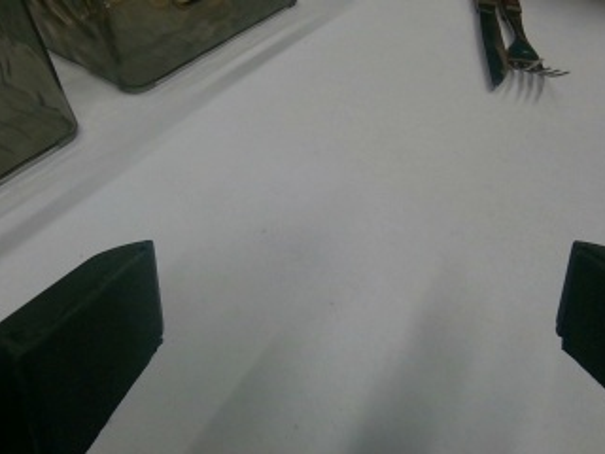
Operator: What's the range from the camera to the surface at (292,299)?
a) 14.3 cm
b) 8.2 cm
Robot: a
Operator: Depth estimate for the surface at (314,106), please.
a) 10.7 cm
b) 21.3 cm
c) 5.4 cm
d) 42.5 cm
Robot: b
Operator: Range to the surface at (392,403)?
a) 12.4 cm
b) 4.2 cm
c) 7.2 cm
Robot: a
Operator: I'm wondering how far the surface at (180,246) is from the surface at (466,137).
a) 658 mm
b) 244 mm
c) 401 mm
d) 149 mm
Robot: d
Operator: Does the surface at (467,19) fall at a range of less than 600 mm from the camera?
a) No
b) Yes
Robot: b
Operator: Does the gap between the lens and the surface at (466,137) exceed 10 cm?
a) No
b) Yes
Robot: b
